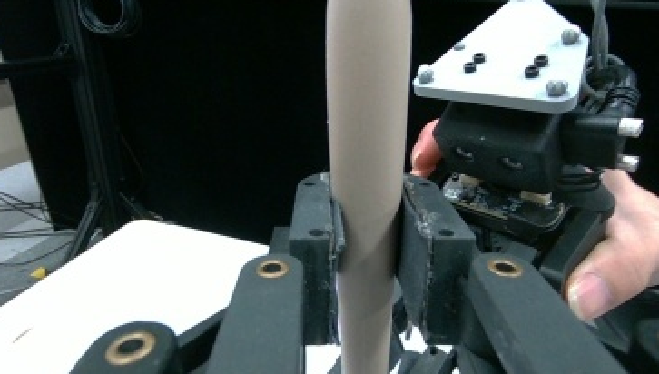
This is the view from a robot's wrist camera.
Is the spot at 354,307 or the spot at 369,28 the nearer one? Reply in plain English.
The spot at 369,28 sits closer.
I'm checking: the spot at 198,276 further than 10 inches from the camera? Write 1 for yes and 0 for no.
1
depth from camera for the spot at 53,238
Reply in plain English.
I'd estimate 65.0 inches.
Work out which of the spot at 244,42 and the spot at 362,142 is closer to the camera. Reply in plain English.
It's the spot at 362,142.
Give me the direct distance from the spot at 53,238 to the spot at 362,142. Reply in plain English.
Straight line: 77.3 inches.
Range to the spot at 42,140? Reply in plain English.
The spot at 42,140 sits about 49.6 inches away.
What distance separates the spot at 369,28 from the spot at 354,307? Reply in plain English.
Estimated: 2.7 inches.
